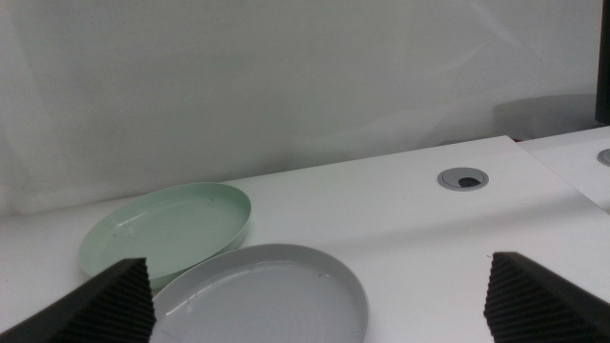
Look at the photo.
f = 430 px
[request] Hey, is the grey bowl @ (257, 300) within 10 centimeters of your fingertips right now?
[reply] No
